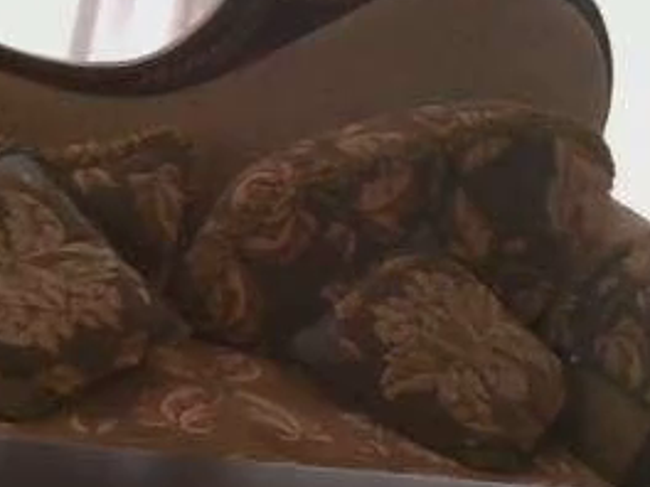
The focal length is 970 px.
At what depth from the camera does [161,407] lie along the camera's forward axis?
124.3 cm

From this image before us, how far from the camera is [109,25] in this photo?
2162 mm

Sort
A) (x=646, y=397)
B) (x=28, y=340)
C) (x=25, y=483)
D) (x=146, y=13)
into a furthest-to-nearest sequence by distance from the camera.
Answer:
(x=146, y=13) > (x=646, y=397) > (x=28, y=340) > (x=25, y=483)

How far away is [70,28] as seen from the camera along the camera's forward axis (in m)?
2.142

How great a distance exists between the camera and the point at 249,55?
1.685 metres

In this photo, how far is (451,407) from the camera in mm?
1393

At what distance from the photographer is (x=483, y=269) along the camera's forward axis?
5.350 feet

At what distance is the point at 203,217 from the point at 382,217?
28.4 centimetres

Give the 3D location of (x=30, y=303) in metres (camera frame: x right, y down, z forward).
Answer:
(-0.368, 0.075, 1.200)

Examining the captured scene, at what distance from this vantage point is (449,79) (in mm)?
1739

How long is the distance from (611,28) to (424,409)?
155.1cm

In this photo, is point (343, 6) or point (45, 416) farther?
point (343, 6)

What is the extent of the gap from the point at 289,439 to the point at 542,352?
470 millimetres

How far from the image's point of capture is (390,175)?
1576 millimetres

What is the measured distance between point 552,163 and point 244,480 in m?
1.261

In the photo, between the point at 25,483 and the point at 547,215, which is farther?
the point at 547,215

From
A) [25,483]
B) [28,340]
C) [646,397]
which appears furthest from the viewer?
[646,397]

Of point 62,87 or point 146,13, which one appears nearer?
point 62,87

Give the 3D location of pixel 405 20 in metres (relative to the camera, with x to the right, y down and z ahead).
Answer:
(0.134, -0.372, 1.727)

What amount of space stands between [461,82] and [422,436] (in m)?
0.668

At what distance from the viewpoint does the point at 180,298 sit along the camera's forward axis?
149.4cm

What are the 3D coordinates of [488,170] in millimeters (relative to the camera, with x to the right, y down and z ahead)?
(262, -112, 1613)

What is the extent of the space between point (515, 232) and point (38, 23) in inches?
44.63
